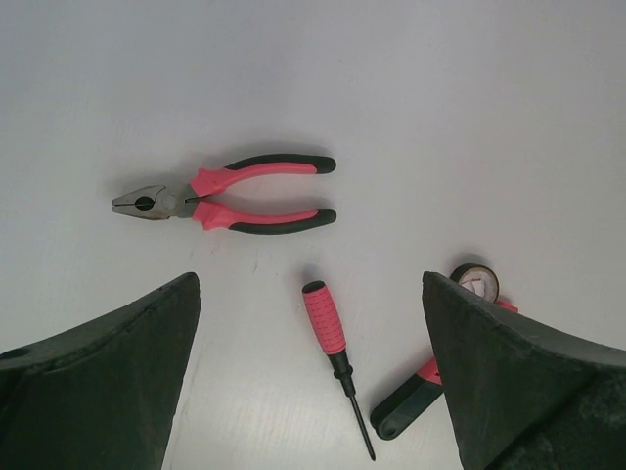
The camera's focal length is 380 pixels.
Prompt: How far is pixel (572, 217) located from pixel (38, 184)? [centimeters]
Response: roughly 43.9cm

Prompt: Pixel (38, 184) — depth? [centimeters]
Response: roughly 26.6cm

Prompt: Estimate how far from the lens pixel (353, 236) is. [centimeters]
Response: roughly 30.9cm

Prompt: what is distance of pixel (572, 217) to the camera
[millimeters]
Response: roughly 346mm

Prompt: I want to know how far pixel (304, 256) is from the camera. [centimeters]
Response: roughly 30.2cm

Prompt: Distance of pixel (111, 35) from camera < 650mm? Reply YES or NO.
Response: YES

